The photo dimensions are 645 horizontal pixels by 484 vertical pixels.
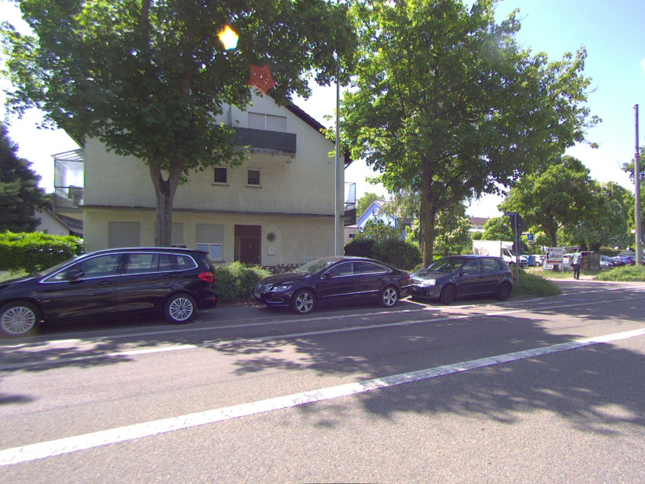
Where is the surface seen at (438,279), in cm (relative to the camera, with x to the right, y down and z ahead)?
(362, 113, 1216)

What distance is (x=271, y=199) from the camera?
20.3 meters

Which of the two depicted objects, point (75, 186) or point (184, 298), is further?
point (75, 186)

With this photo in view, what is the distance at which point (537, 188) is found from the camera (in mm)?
28985

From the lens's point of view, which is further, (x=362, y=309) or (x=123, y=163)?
(x=123, y=163)

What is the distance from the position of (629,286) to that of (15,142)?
5057 cm

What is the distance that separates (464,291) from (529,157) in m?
5.18

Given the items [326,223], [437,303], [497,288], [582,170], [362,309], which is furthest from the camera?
[582,170]

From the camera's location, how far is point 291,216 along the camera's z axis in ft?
67.6

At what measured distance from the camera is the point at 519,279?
49.7ft

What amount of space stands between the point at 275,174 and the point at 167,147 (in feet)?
31.7

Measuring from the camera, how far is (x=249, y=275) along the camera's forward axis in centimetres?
1215

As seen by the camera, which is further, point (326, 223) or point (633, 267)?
point (633, 267)

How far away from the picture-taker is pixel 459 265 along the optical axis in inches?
498

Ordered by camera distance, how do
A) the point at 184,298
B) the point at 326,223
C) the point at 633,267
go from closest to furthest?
1. the point at 184,298
2. the point at 326,223
3. the point at 633,267

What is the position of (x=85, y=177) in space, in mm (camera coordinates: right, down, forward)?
(-10125, -2645, 17596)

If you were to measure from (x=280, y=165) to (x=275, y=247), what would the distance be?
4029 millimetres

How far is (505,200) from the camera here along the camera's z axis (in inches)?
1230

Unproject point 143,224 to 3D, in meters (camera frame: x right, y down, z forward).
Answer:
(-8.04, -0.75, 18.36)

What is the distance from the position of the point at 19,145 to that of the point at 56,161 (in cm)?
2869

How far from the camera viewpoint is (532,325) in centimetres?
742

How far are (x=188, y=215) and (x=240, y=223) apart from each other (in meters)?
2.38

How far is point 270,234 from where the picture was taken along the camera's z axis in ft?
66.2
